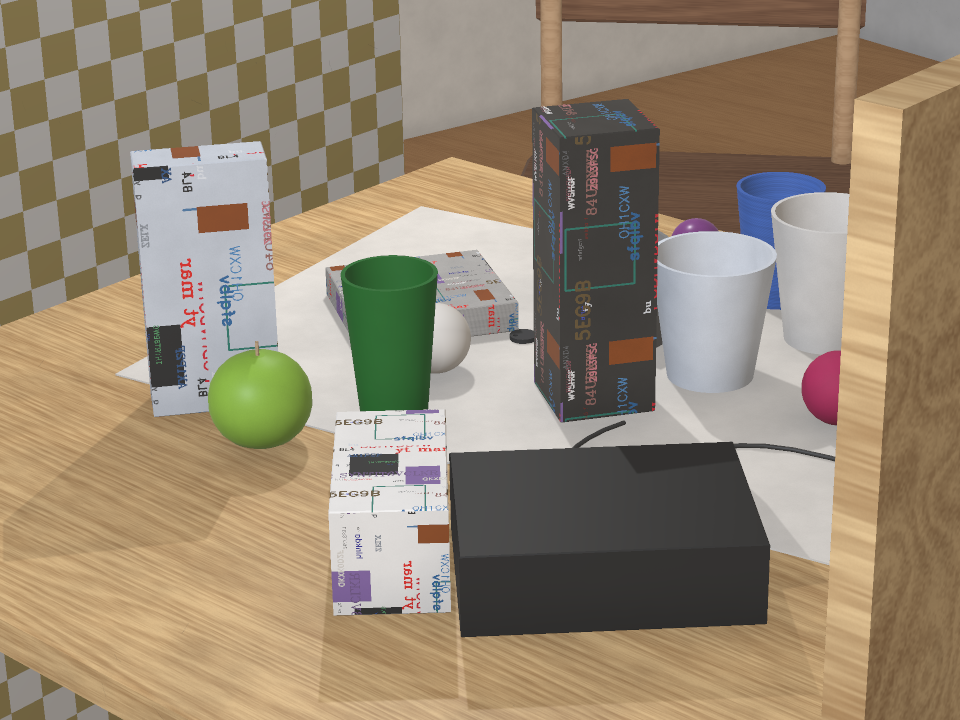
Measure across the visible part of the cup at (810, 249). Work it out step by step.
Actual size ≈ 12.3 cm
Edges: (810, 193), (810, 352)
Apparent size = 352 - 193 = 159 px
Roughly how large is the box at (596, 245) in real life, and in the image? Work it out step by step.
Actual size ≈ 22.1 cm
Edges: (596, 102), (596, 417)
Apparent size = 417 - 102 = 315 px
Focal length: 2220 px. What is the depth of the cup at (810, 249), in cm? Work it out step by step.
Depth = focal length · actual size / apparent size = 2220 · 12.3 / 159 = 171.7 cm
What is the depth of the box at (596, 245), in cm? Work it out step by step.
Depth = focal length · actual size / apparent size = 2220 · 22.1 / 315 = 155.8 cm
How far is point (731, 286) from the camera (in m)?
1.558
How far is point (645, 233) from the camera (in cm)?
152.0
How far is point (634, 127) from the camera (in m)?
1.493
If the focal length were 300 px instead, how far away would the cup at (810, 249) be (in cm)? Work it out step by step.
Depth = focal length · actual size / apparent size = 300 · 12.3 / 159 = 23.2 cm
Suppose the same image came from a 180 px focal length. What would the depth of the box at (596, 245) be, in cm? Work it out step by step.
Depth = focal length · actual size / apparent size = 180 · 22.1 / 315 = 12.6 cm
